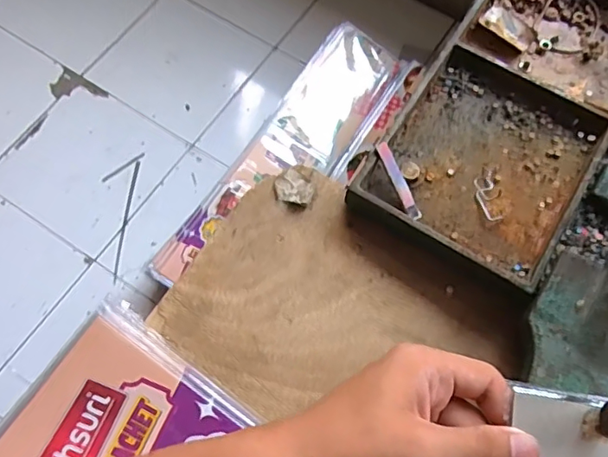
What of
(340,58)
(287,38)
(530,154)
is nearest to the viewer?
(530,154)

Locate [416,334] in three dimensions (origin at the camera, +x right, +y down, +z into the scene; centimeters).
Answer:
(7.2, 6.8, 34.8)

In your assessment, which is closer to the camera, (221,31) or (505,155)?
(505,155)

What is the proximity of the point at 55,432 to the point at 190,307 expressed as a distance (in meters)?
0.10

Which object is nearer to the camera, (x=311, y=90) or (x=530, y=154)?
(x=530, y=154)

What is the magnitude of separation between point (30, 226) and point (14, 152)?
0.21 m

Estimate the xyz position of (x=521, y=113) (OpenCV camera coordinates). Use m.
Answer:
(0.156, -0.082, 0.386)

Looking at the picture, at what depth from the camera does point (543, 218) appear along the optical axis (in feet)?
1.17

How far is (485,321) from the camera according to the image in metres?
0.35

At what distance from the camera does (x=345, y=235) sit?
36.6cm

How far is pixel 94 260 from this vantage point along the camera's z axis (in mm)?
1128

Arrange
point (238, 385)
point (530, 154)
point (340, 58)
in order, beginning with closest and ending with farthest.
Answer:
point (238, 385)
point (530, 154)
point (340, 58)

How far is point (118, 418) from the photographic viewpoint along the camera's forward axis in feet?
0.97

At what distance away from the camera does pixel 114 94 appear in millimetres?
1300

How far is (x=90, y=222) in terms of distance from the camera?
45.54 inches

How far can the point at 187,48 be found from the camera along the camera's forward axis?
134.2cm

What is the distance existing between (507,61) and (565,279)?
17.7 cm

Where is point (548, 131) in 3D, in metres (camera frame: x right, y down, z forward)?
(0.174, -0.069, 0.383)

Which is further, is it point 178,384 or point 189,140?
point 189,140

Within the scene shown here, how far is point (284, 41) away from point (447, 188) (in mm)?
1091

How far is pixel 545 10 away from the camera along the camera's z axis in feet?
1.39

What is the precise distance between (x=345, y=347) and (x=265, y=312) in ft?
0.18

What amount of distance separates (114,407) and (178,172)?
3.125 ft
